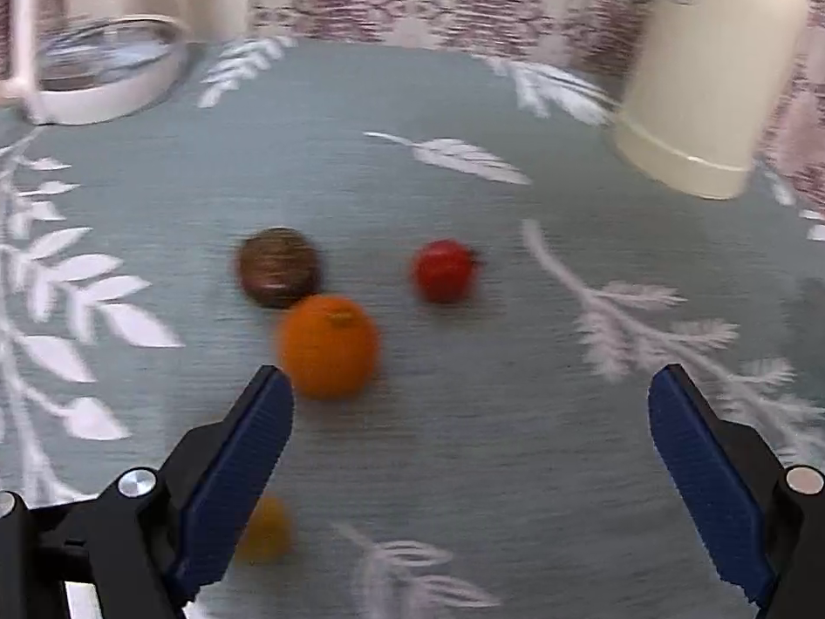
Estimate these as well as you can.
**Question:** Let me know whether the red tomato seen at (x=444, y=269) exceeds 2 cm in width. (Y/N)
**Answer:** Y

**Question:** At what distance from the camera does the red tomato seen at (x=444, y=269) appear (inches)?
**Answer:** 9.4 in

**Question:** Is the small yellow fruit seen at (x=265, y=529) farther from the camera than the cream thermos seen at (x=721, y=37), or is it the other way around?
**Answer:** the cream thermos

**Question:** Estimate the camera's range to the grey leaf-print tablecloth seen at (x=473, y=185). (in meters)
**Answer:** 0.329 m

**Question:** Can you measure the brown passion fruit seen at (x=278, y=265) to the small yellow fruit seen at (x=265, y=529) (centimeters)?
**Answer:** 11.8 cm

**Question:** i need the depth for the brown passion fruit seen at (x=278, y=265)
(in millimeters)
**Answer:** 222 mm

